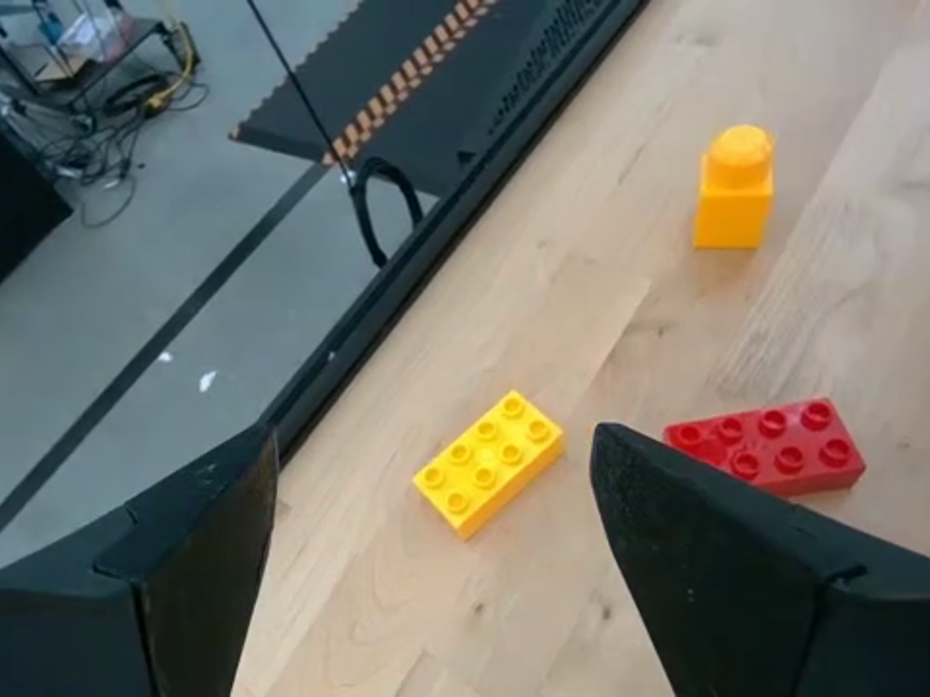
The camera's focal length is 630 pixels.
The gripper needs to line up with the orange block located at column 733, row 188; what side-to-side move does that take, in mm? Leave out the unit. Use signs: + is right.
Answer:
158
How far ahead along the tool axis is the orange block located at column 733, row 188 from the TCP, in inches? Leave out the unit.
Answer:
8.2
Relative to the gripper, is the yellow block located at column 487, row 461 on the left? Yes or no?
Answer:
no
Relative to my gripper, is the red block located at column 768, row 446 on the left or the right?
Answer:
right
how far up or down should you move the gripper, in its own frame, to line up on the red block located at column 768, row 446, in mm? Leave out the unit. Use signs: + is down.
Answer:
63
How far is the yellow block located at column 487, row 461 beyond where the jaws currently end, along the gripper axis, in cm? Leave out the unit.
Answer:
15.0
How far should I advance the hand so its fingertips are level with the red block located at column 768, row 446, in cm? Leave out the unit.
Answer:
12.3
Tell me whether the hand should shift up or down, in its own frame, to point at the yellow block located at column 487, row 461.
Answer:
down
